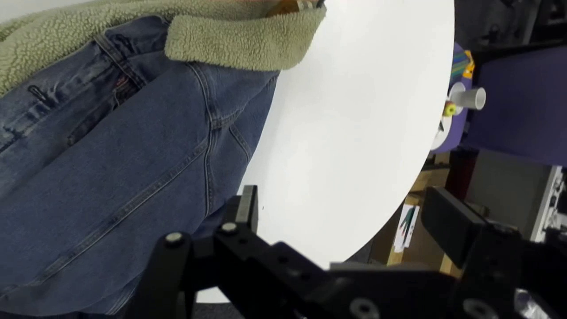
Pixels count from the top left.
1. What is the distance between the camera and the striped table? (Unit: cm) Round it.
striped table not found
2. What's the distance from my viewpoint to the cup? (Unit: cm) Round it.
124
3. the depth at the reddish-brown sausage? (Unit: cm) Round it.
no reddish-brown sausage visible
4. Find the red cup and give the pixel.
no red cup in view
